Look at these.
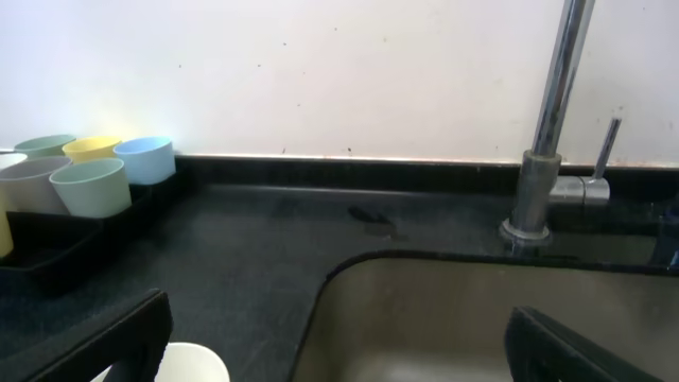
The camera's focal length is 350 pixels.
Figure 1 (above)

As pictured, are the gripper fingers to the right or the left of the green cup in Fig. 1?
right
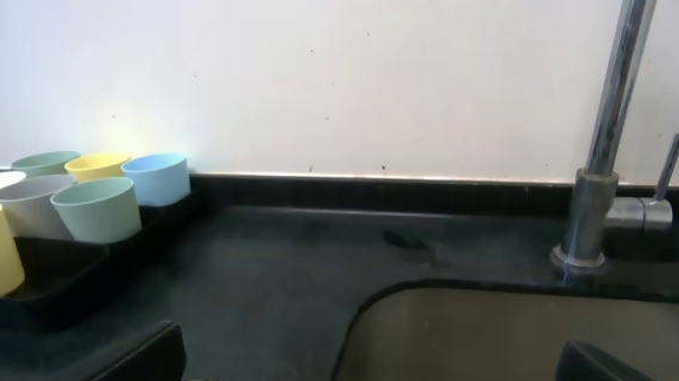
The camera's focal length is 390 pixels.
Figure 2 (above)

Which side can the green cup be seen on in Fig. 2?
left
